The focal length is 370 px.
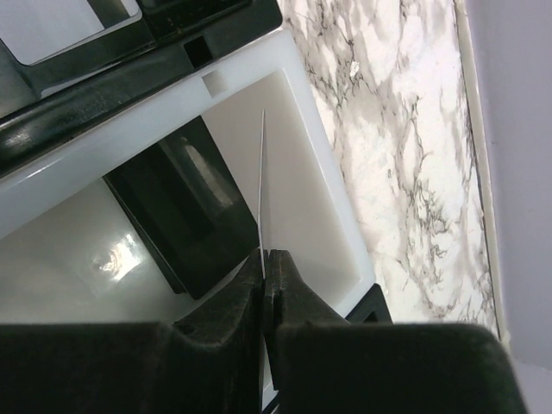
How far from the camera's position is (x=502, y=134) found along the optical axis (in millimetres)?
397

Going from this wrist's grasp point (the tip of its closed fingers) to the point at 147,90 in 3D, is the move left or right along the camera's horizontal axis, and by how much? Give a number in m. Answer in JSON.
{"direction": "left", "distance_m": 0.032}

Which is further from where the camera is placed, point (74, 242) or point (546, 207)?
point (546, 207)

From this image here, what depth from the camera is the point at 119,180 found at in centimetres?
17.0

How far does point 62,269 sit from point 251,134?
0.331ft

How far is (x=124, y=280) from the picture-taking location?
0.595 ft

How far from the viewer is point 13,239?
0.15 meters

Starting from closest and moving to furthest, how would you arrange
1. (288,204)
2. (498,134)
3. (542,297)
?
(288,204) → (498,134) → (542,297)

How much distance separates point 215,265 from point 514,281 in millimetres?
470

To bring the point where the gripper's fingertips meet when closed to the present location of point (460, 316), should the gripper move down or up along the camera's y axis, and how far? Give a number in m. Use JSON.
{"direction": "down", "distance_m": 0.111}

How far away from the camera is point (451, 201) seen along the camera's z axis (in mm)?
376

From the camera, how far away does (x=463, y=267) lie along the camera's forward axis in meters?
0.42

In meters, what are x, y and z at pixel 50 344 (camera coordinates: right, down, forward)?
(-0.020, 0.012, 0.033)

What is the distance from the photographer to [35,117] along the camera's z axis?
0.09 meters

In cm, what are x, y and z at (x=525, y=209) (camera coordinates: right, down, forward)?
(29.4, 0.3, 42.8)

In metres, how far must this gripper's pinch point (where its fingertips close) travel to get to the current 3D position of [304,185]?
0.03

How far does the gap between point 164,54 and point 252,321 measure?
0.240 ft

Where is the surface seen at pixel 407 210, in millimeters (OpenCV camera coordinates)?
(117, 3, 329)

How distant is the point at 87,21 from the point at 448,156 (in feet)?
1.05

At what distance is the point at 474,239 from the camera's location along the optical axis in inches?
16.80

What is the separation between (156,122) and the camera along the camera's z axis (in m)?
0.10

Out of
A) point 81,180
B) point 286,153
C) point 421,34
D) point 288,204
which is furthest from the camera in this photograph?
point 421,34

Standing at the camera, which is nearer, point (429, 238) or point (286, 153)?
point (286, 153)

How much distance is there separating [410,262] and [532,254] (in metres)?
0.23

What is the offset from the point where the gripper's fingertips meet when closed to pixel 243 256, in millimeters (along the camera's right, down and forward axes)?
(-16, 9, 69)

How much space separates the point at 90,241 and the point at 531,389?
65.1 centimetres
